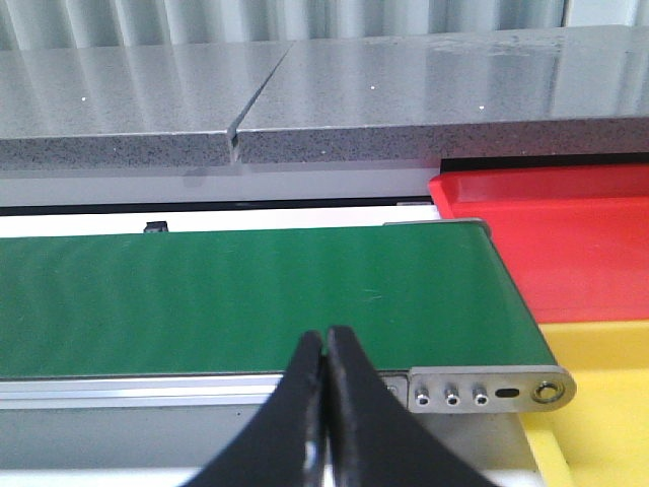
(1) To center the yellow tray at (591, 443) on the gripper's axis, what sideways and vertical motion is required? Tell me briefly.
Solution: You'd move 150 mm right and 142 mm down.
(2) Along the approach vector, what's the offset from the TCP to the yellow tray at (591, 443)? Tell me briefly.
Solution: About 129 mm, forward only.
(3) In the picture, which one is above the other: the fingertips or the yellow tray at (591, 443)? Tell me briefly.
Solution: In the picture, the fingertips are above the yellow tray at (591, 443).
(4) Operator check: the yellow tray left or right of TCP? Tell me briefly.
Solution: Right, that's it.
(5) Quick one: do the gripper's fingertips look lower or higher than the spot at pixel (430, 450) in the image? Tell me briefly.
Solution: The gripper's fingertips are higher in the image.
